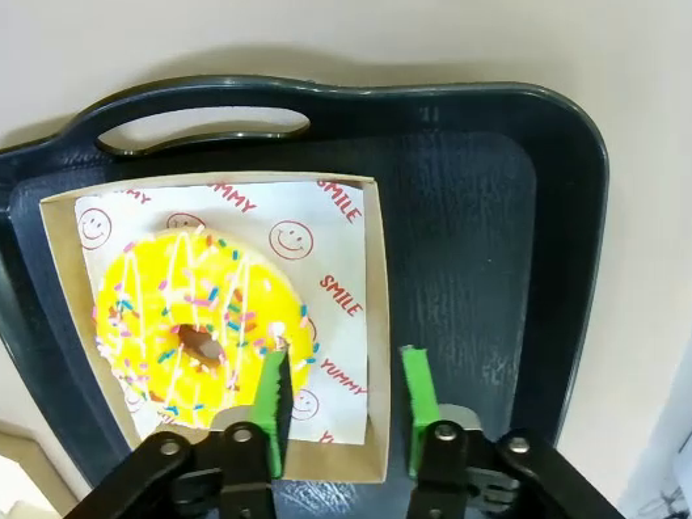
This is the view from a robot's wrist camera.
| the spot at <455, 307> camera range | 19.8 centimetres. |
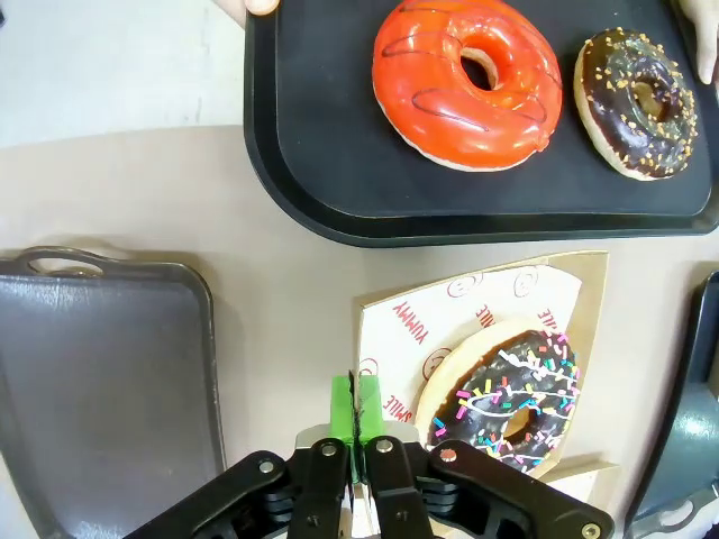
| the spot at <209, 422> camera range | 32.1 centimetres. |
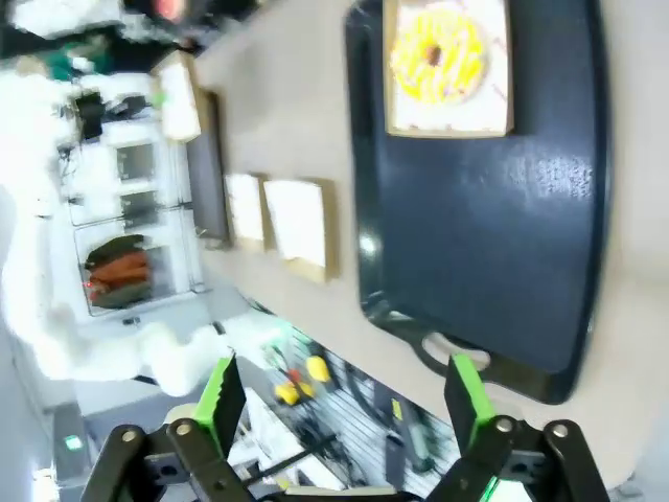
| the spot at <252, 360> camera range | 109.4 centimetres. |
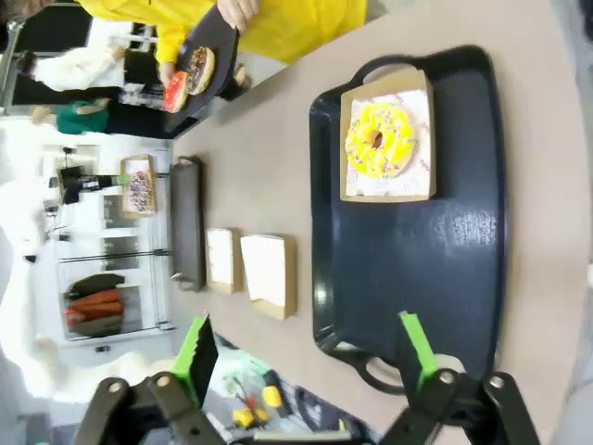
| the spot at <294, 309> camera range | 58.1 centimetres. |
